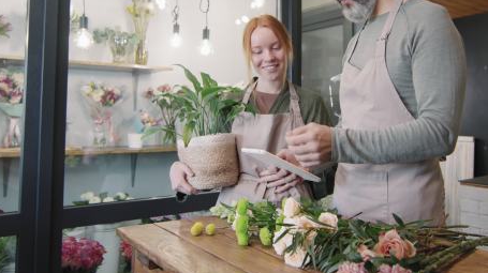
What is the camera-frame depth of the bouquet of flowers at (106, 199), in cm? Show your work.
Edge pixels: (72, 202), (133, 197)
Real size parallel to the image plane ≈ 30.9 cm
Size in pixels = sqrt((133 - 72)^2 + (202 - 197)^2) = 61 px
Focal length ≈ 460 px
Depth = focal length * real size / size in pixels = 460 * 30.9 / 61 = 233.0 cm
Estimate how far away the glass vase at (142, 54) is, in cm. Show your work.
Edge pixels: (142, 40), (140, 65)
Real size parallel to the image plane ≈ 14.5 cm
Size in pixels = sqrt((142 - 140)^2 + (65 - 40)^2) = 25 px
Depth = focal length * real size / size in pixels = 460 * 14.5 / 25 = 266.8 cm
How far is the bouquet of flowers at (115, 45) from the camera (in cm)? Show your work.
Edge pixels: (94, 40), (137, 40)
Real size parallel to the image plane ≈ 23.9 cm
Size in pixels = 137 - 94 = 43 px
Depth = focal length * real size / size in pixels = 460 * 23.9 / 43 = 255.7 cm
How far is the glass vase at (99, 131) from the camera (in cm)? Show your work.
Edge pixels: (99, 119), (99, 147)
Real size parallel to the image plane ≈ 14.5 cm
Size in pixels = 147 - 119 = 28 px
Depth = focal length * real size / size in pixels = 460 * 14.5 / 28 = 238.2 cm
